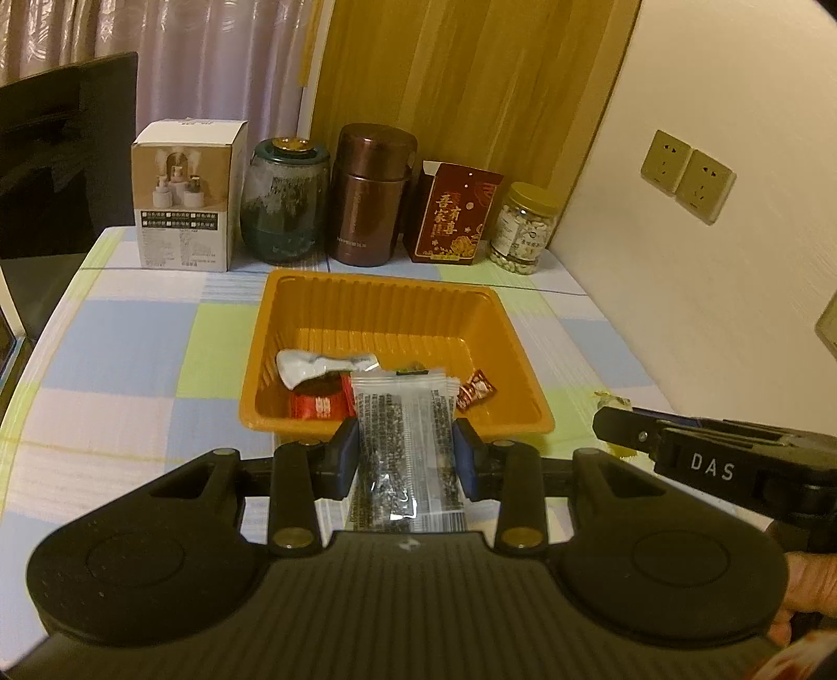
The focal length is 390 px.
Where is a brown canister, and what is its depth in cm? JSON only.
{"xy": [373, 163], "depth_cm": 48.1}
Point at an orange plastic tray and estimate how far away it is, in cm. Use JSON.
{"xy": [457, 329], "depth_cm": 48.8}
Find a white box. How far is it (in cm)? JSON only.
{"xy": [187, 166], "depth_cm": 37.7}
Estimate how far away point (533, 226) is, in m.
0.608
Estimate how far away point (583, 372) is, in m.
0.502
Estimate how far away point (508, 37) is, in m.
0.465
